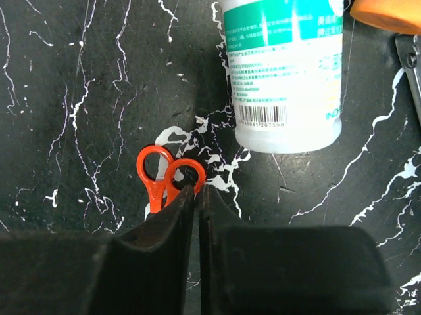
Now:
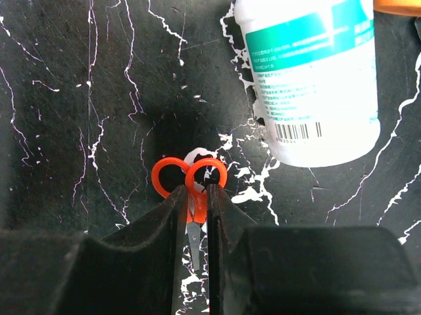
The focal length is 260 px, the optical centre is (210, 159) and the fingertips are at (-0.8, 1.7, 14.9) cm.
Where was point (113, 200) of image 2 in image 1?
[86, 163]
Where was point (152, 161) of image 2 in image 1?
[129, 131]
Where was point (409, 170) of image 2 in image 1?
[376, 189]
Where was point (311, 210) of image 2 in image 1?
[275, 211]
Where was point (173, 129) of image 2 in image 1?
[153, 103]
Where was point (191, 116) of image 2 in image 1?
[171, 93]
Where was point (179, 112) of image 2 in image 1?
[161, 87]
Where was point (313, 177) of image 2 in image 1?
[281, 177]
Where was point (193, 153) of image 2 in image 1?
[169, 130]
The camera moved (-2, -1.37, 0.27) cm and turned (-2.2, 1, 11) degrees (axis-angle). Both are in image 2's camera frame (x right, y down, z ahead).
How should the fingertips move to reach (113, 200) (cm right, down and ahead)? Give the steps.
In image 1: (86, 163)
Lens distortion: small
Without the rotation = (86, 163) rotated by (2.2, -1, -11) degrees = (83, 177)
Parallax in x = 83 - 113 = -30 px
Pixels from centre = 83 - 210 = -127 px
Depth = (focal length · move right - pixels from centre · move ahead) / parallax = (260 · (-2) - (-127) · 0.27) / (-30) = (-520 - (-34.29)) / (-30) = -485.71 / (-30) = 16.2 cm
Right of the camera = (x - centre x) · depth / focal length = (113 - 210) · 16.2 / 260 = -6.0 cm
Down from the camera = (y - centre y) · depth / focal length = (200 - 159) · 16.2 / 260 = 2.6 cm
From the fingertips = (right, down, depth) - fingertips = (-6.0, 2.6, 16.2) - (-0.8, 1.7, 14.9) = (-5.2, 0.9, 1.3) cm
If I closed now, would that point be between the fingertips? no
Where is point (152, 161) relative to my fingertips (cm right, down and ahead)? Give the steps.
In image 1: (129, 131)
Lens distortion: small
Without the rotation = (129, 131) rotated by (2.2, -1, -11) degrees = (119, 137)
Parallax in x = 119 - 152 = -33 px
Pixels from centre = 119 - 210 = -91 px
Depth = (focal length · move right - pixels from centre · move ahead) / parallax = (260 · (-2) - (-91) · 0.27) / (-33) = (-520 - (-24.57)) / (-33) = -495.43 / (-33) = 15.0 cm
Right of the camera = (x - centre x) · depth / focal length = (152 - 210) · 15.0 / 260 = -3.3 cm
Down from the camera = (y - centre y) · depth / focal length = (161 - 159) · 15.0 / 260 = 0.1 cm
From the fingertips = (right, down, depth) - fingertips = (-3.3, 0.1, 15.0) - (-0.8, 1.7, 14.9) = (-2.5, -1.6, 0.1) cm
If I closed now, would that point be between the fingertips? maybe
